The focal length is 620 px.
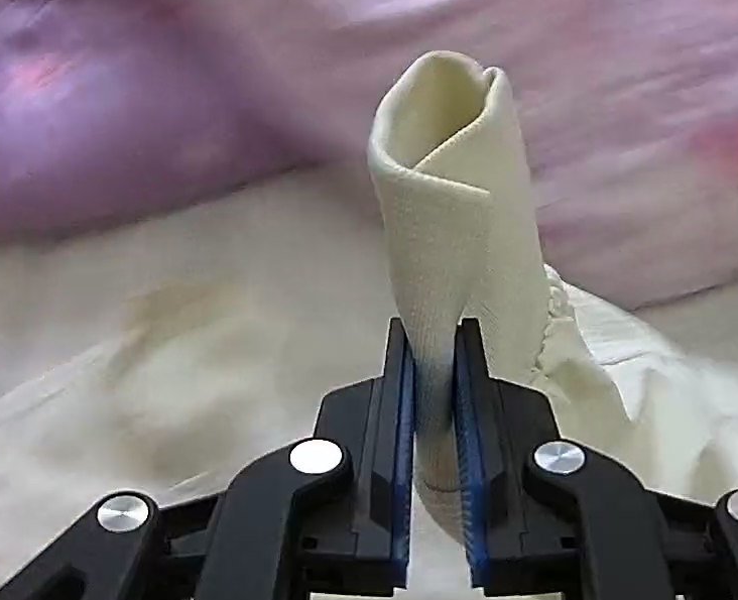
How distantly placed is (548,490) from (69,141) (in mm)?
657

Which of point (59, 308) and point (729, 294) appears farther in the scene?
point (59, 308)

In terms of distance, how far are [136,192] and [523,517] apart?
587mm

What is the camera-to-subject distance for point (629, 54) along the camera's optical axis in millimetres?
407

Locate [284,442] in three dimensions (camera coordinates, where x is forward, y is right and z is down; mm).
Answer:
(442, -61, 104)

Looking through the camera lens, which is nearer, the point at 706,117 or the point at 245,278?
the point at 706,117

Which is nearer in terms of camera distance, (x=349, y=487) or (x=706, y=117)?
(x=349, y=487)

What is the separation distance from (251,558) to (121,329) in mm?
522

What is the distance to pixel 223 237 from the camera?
569 mm

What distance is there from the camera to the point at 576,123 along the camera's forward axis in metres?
0.422

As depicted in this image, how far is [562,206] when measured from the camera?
427mm

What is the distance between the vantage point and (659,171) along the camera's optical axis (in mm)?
392

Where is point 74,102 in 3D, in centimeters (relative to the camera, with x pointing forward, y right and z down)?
(62.3, -33.9, -20.8)

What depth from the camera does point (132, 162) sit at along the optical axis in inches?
22.89

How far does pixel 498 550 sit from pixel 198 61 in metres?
0.616

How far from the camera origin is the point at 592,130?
1.367ft

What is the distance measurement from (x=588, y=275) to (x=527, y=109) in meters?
0.132

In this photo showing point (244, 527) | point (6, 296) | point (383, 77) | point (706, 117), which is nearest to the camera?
point (244, 527)

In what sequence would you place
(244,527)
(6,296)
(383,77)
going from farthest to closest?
(6,296) > (383,77) > (244,527)

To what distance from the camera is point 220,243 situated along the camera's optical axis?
0.565 metres

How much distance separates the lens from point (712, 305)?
1.323 feet

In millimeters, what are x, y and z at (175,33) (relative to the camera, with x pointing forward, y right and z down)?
(629, -223, -288)

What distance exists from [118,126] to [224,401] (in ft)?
1.026
